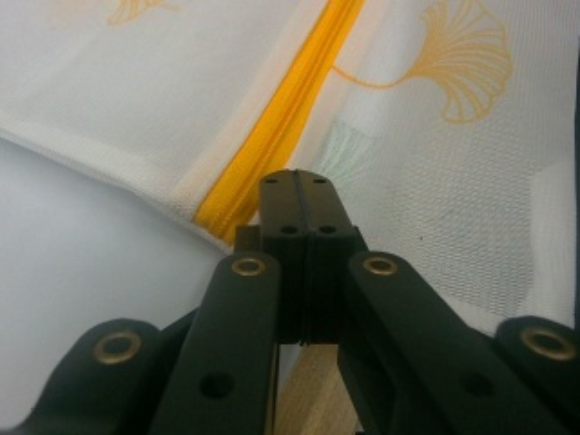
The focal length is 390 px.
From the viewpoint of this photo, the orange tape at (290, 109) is 12.5 centimetres away.
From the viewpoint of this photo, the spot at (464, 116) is 13.4 centimetres away.
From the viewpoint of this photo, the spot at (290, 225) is 8.2 centimetres away.
